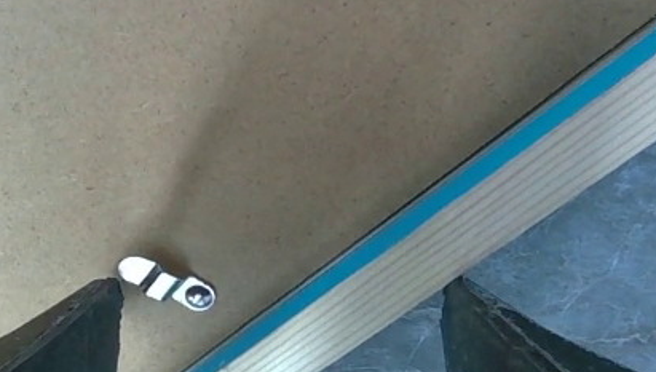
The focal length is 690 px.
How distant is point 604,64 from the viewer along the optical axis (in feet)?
0.447

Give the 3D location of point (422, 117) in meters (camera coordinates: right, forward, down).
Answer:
(0.019, 0.140, -0.014)

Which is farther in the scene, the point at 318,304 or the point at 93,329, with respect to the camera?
the point at 318,304

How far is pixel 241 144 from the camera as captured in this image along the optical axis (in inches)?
5.53

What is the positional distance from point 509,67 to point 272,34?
46 mm

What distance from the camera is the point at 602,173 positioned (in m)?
0.139

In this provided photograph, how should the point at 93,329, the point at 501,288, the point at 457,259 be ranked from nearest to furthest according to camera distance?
the point at 93,329 < the point at 457,259 < the point at 501,288

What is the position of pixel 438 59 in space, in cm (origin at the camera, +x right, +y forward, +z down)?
(2.1, 13.5, -2.4)

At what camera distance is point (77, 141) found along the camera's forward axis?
13.8 centimetres

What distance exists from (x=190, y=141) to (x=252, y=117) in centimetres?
1.4

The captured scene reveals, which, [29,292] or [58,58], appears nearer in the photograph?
[58,58]

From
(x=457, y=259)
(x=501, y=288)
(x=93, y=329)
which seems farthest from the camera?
(x=501, y=288)

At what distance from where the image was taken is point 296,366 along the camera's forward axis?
0.501 ft

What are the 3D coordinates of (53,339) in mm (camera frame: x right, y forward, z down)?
(-42, 102, 23)

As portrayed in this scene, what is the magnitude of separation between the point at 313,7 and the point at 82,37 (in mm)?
44

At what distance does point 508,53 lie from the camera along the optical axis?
0.445 ft

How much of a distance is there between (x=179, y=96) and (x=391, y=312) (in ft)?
0.209

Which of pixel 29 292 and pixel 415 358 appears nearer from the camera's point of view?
pixel 29 292

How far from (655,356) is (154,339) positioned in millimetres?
124

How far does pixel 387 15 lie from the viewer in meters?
0.131

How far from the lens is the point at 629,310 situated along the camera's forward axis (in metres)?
0.170

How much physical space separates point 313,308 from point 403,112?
4.6 cm

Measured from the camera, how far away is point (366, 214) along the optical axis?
149mm
